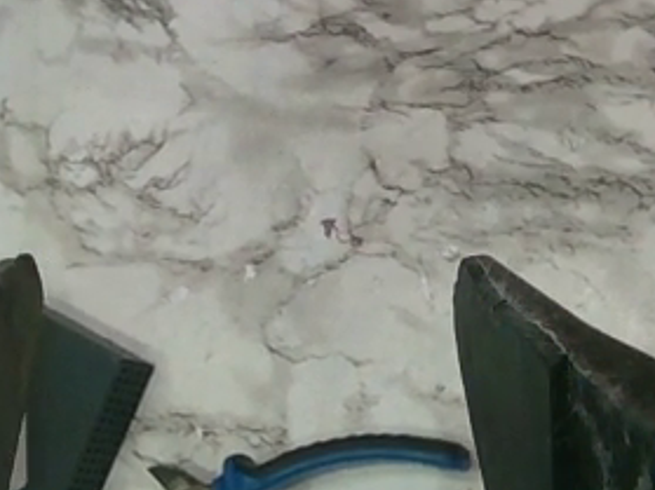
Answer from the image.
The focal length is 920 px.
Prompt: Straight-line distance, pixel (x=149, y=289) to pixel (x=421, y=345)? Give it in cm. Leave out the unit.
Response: 15.4

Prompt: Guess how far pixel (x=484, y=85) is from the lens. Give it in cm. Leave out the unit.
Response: 40.7

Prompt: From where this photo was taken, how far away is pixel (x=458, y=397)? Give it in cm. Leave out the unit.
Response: 37.5

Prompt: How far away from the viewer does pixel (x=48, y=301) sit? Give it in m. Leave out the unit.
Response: 0.503

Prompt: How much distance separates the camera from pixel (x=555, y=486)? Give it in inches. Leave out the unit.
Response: 3.9

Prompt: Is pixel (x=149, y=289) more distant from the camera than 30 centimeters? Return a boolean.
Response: true

